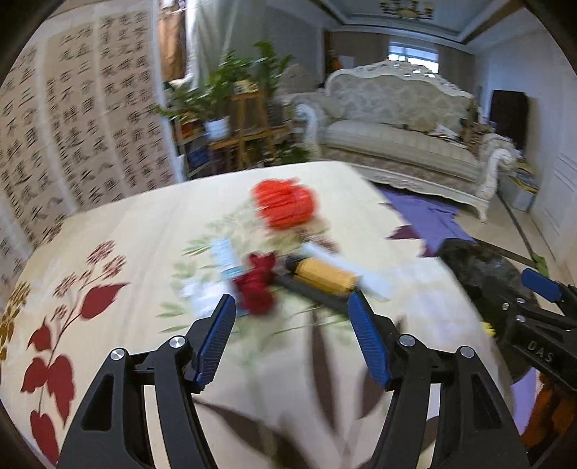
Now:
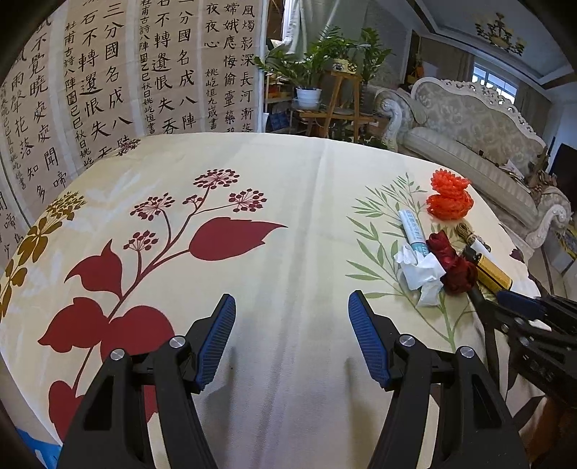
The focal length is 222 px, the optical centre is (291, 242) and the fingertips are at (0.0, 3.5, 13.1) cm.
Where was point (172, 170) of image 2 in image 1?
[78, 251]
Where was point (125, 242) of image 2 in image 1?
[52, 316]
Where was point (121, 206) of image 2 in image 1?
[49, 289]
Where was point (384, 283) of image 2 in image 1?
[186, 317]
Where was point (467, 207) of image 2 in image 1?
[302, 208]
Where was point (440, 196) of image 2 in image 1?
[267, 208]
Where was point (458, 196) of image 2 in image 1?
[282, 201]
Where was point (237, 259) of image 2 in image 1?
[100, 316]
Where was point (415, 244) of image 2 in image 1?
[226, 272]
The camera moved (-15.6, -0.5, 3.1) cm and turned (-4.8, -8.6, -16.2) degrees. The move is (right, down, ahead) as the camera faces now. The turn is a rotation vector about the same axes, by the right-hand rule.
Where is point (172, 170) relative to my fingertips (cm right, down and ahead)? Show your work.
In image 1: (78, 251)
Lens distortion: too large to triangulate
Depth by eye ≈ 27.2 cm
Right of the camera ≈ -17.0 cm
Down from the camera ≈ -10.2 cm
From the fingertips = (right, down, depth) - fingertips = (-17.0, -10.2, 27.2) - (0.0, 3.5, 13.1) = (-17.0, -13.7, 14.1) cm
Between the fingers? no
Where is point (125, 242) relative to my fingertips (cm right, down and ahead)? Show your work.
In image 1: (52, 316)
Lens distortion: too large to triangulate
Depth by eye ≈ 17.0 cm
Right of the camera ≈ -16.0 cm
Down from the camera ≈ 0.0 cm
From the fingertips = (right, down, depth) - fingertips = (-16.0, 0.0, 17.0) - (0.0, 3.5, 13.1) = (-16.0, -3.5, 3.9) cm
Between the fingers? no
